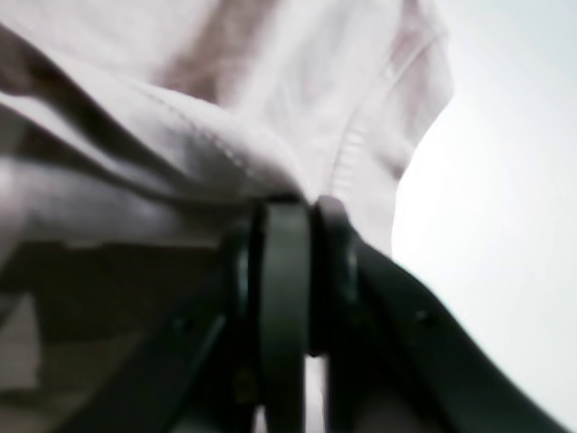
From the lens, the point at <442, 227> is about 20.8 centimetres away.
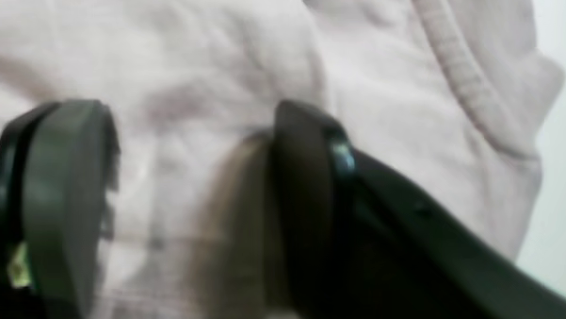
From the lens, the point at <14, 150> is about 7.8 centimetres away.
